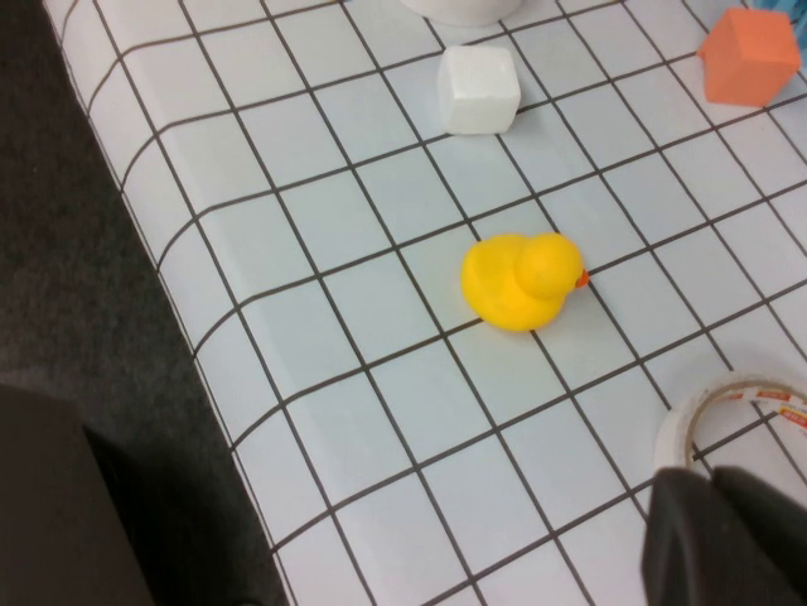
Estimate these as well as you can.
Input: Where in 3D space is the yellow duck, relative to the camera? Use the camera axes x right, y down, z forward and give the answer in m.
Output: (0.058, -0.015, 0.348)
Input: Measured from the camera, what are the coordinates of the tape roll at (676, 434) along x right, y down, z forward? Please use m.
Output: (0.120, 0.052, 0.326)
